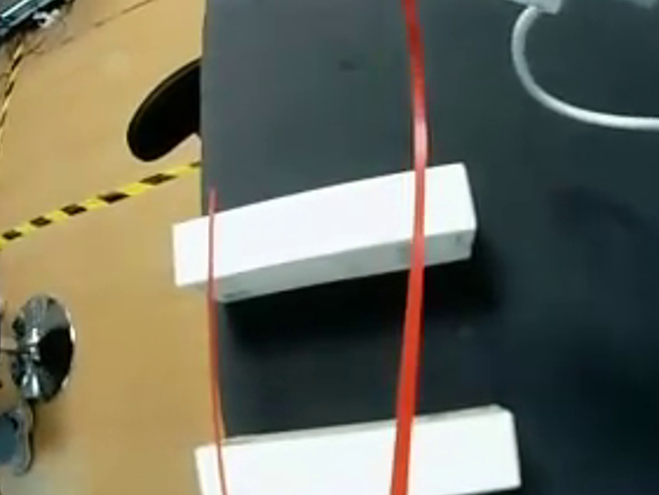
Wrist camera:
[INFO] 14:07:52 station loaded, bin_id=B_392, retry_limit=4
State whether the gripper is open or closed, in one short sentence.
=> No gripper fingers can be clearly made out in this view, so I can't tell whether it is open or closed.
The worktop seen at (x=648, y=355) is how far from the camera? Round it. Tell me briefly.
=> It's about 44 centimeters away.
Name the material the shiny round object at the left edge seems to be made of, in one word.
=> Metal
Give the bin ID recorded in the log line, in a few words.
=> The bin ID is B_392.
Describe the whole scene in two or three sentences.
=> A dark, flat surface holds two long white blocks, with two thin red strips running across them. A pale cable curves over the surface at the upper right. To the left is a tan floor with yellow and black striped tape and a shiny metallic object.
